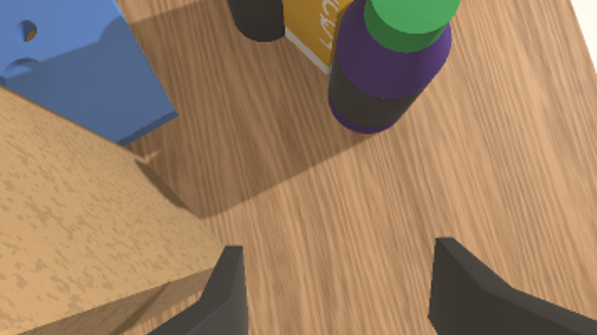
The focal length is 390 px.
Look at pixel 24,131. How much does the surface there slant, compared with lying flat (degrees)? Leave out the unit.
90
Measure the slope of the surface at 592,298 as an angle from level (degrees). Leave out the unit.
0
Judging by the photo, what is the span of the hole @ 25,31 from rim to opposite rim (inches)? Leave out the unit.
0.5
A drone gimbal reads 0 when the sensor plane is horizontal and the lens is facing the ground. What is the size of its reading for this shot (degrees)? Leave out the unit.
10
